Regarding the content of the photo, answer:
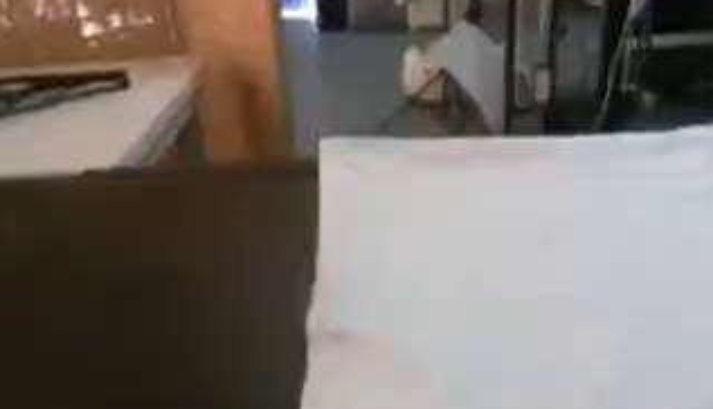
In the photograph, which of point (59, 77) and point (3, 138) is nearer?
point (3, 138)

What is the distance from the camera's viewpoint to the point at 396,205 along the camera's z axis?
1.782ft

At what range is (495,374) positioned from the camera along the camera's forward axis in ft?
1.107

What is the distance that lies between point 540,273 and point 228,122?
2.768ft

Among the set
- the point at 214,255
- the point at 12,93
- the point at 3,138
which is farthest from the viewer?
the point at 12,93

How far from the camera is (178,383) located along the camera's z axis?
1.122ft

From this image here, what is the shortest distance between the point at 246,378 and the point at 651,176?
36.9cm

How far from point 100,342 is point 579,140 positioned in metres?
0.453

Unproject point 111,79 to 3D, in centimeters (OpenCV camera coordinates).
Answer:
(-33.3, -16.7, 101.4)

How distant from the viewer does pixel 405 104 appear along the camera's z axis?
3.782 m

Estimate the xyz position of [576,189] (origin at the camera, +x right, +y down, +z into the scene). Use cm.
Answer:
(16.0, -0.9, 55.4)

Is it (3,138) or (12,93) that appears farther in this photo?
(12,93)

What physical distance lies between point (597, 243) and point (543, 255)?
0.122ft

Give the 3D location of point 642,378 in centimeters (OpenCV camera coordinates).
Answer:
(12.7, 7.8, 32.8)

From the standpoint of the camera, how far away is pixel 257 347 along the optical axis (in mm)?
370

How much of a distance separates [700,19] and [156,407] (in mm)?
4042

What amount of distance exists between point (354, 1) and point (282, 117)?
5.477 metres

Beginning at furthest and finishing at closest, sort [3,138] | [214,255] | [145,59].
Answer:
[145,59], [3,138], [214,255]

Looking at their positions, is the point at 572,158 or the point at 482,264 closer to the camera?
the point at 482,264

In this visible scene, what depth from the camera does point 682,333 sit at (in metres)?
0.360

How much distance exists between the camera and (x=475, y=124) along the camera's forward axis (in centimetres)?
351.3

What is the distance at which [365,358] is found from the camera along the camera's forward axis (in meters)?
0.355

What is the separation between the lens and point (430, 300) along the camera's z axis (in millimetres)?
405
